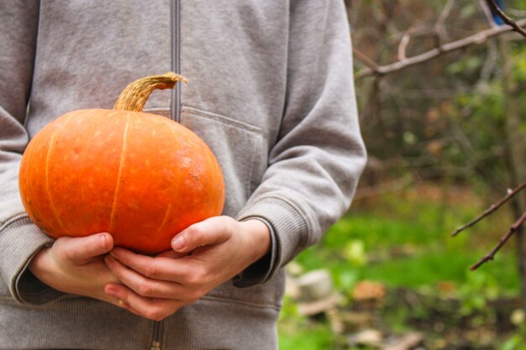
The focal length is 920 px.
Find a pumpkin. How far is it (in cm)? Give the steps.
Pixel: (120, 173)
Endpoints: (19, 175), (221, 173)
Apparent size = √((221 - 19)² + (175 - 173)²) = 202 px
Actual size ≈ 18.5 cm
Depth = focal length · actual size / apparent size = 920 · 18.5 / 202 = 84.3 cm
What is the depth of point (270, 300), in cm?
102.5
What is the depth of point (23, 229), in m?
0.907
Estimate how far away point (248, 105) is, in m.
1.030
